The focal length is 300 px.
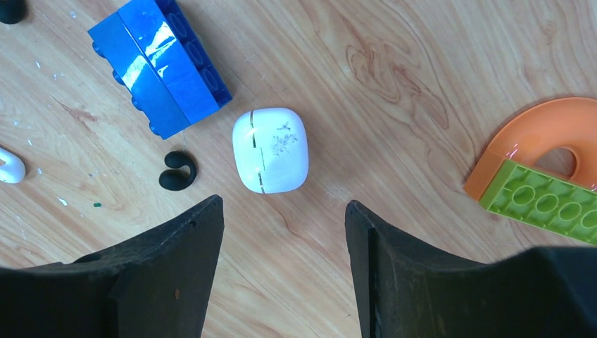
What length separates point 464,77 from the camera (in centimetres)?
18.3

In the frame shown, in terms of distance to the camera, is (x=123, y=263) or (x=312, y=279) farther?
(x=312, y=279)

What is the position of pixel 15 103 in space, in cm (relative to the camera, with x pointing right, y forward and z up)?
(-18.1, 19.4, 4.2)

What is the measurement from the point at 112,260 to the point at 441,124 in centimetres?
19.1

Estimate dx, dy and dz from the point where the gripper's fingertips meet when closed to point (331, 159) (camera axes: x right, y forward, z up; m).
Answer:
(0.030, 0.055, 0.023)

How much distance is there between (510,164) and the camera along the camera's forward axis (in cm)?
17.3

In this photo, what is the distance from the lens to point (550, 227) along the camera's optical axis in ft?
0.610

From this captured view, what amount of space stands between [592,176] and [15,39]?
0.365 m

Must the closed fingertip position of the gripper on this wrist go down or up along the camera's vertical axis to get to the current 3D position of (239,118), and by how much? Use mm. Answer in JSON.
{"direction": "up", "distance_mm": 47}

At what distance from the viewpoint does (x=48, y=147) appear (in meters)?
0.205

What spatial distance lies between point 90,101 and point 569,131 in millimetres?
297

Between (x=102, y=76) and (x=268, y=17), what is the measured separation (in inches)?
4.32

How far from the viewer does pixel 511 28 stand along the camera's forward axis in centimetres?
17.3

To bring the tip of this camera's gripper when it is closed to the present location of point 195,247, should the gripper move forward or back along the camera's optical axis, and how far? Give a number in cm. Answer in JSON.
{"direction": "back", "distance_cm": 4.2}

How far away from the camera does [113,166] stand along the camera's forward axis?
20.9cm

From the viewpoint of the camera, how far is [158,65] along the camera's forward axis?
6.01 inches

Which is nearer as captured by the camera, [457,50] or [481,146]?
[457,50]

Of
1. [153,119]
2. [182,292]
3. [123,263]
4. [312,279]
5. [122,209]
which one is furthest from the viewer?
[312,279]

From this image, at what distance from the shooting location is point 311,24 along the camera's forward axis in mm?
174

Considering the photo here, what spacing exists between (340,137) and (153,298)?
14.9 centimetres

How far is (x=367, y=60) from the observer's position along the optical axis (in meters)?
0.181

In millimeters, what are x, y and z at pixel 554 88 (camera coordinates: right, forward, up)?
(160, 185, 49)

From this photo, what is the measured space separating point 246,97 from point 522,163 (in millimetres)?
175

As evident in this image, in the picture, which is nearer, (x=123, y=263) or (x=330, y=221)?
(x=123, y=263)

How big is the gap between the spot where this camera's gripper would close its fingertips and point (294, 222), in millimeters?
78

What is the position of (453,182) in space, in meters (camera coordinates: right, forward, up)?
(0.110, 0.210, -0.011)

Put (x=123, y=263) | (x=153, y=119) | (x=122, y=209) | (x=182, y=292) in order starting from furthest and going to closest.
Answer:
1. (x=122, y=209)
2. (x=153, y=119)
3. (x=182, y=292)
4. (x=123, y=263)
